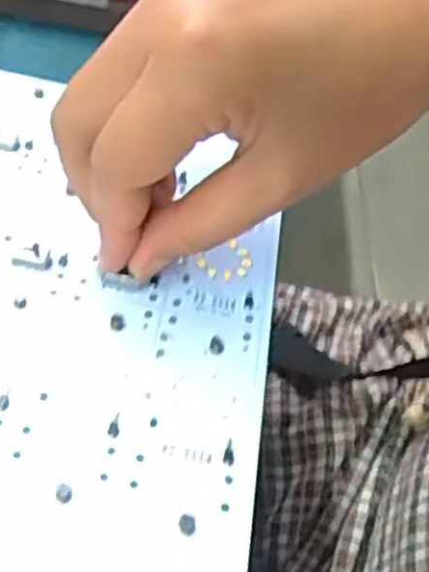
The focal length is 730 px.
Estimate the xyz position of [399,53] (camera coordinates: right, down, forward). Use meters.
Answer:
(0.050, -0.064, 0.204)

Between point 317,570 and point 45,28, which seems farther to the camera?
point 45,28

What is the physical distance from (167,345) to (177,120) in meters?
0.074

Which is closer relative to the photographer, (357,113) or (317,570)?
(357,113)

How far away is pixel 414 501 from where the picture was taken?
11.61 inches

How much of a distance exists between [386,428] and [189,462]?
17.5 centimetres

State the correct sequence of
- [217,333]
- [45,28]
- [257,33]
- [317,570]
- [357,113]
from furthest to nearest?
[45,28], [317,570], [217,333], [357,113], [257,33]

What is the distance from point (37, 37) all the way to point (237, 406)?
290mm

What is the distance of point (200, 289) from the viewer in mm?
249

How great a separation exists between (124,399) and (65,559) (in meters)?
0.049

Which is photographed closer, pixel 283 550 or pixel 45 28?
pixel 283 550

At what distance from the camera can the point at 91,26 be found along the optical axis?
1.384ft

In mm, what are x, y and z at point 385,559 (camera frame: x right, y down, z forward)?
(62, 102, 296)

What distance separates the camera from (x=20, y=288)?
23.5 centimetres

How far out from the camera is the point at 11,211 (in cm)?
25.8

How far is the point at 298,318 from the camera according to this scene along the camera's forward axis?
0.414 meters

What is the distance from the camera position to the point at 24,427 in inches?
7.88

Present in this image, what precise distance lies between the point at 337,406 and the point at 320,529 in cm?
5.5

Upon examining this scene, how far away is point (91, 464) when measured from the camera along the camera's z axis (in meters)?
0.196

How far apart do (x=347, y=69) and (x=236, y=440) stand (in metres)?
0.104

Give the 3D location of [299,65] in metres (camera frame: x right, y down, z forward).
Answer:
(0.021, -0.057, 0.189)

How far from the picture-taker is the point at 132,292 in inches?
9.56

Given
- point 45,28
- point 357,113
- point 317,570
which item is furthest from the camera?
point 45,28
